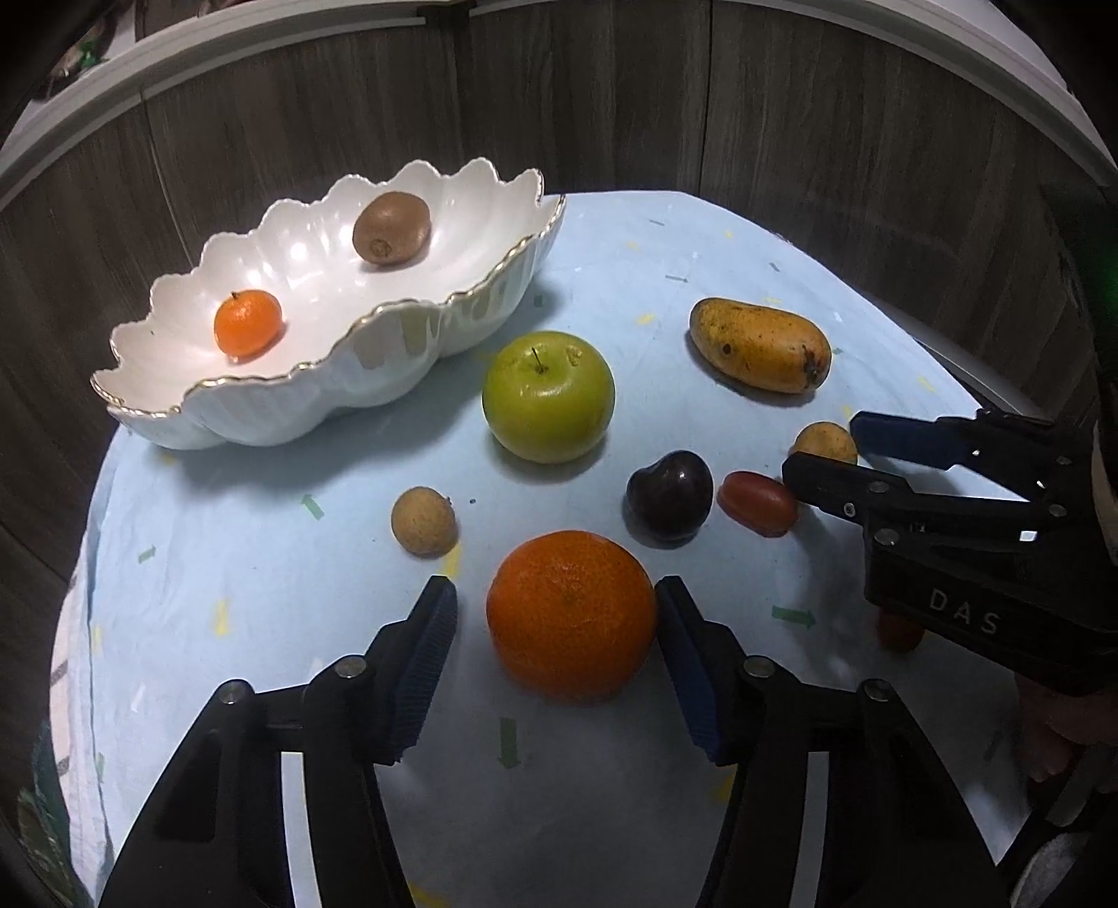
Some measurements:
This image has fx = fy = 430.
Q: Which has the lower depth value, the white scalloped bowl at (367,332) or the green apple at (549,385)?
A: The white scalloped bowl.
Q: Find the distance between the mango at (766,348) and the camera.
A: ~16.6 centimeters.
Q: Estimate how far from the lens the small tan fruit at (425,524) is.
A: ~13.3 centimeters.
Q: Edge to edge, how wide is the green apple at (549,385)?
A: ~4.4 centimeters.
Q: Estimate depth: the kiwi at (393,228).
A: ~23.9 centimeters.
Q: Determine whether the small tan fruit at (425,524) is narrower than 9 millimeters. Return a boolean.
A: False
